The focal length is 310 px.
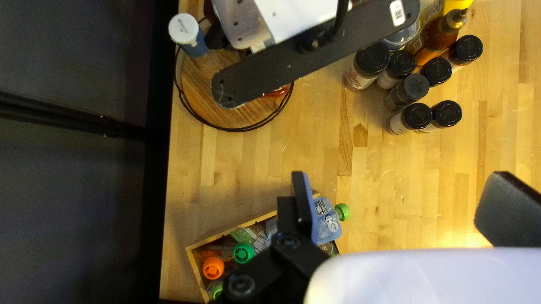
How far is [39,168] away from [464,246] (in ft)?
2.599

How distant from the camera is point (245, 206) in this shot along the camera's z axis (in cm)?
64.1

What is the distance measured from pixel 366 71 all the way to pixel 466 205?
34.0 cm

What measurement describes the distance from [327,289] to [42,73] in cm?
64.4

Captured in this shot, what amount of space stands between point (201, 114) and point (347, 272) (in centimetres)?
59.2

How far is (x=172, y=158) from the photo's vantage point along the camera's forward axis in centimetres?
65.9

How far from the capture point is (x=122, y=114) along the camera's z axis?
30.25 inches

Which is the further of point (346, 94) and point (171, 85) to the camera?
point (171, 85)

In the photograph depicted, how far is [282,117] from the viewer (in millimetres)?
646

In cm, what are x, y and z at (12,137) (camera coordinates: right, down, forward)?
(-40.2, -2.3, 47.7)

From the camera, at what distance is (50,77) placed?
1.815 ft

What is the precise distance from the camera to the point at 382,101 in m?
0.633

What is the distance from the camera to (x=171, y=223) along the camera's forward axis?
65.0 cm

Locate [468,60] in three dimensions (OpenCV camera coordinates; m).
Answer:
(0.327, -0.151, 0.522)

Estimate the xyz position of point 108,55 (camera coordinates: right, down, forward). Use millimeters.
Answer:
(-370, -221, 709)

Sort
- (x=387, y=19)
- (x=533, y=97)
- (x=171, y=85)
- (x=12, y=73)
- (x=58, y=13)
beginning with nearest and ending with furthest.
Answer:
1. (x=387, y=19)
2. (x=12, y=73)
3. (x=58, y=13)
4. (x=533, y=97)
5. (x=171, y=85)

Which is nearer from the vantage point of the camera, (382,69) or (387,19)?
(387,19)

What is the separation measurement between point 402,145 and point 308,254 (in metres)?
0.586

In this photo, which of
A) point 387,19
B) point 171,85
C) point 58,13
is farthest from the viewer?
point 171,85

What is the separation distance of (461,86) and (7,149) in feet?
2.644

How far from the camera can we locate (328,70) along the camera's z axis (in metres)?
0.644

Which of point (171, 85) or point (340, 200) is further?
point (171, 85)

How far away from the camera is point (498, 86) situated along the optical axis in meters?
0.618
